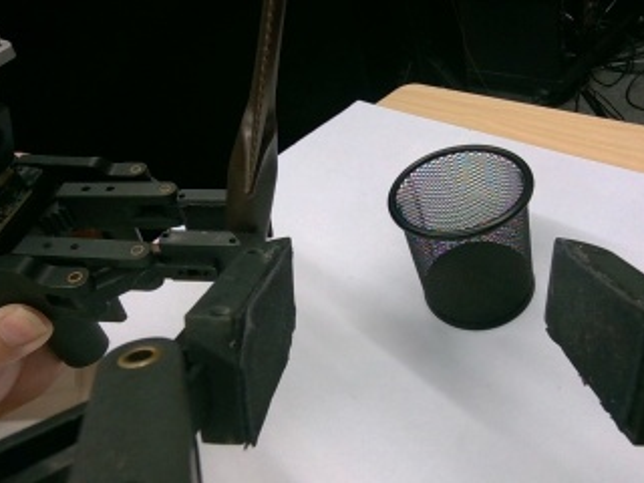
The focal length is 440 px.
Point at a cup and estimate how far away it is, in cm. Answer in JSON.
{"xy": [459, 196], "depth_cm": 32.1}
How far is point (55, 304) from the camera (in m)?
0.162
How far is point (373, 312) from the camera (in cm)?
34.4
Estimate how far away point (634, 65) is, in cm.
166.1
